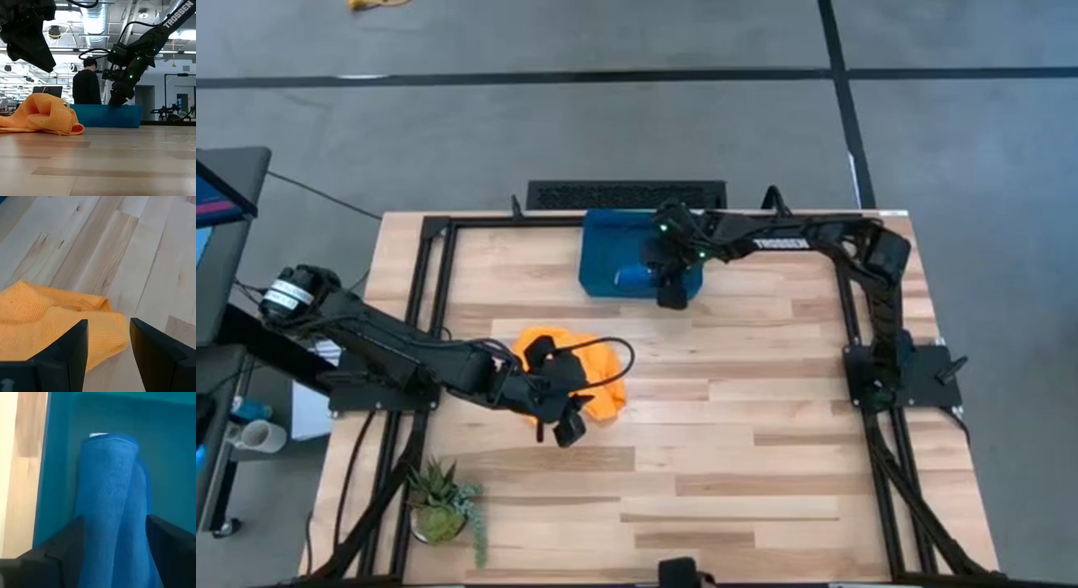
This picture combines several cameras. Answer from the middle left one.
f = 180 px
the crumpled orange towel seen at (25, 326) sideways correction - 0.076 m left
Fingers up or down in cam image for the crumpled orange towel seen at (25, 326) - down
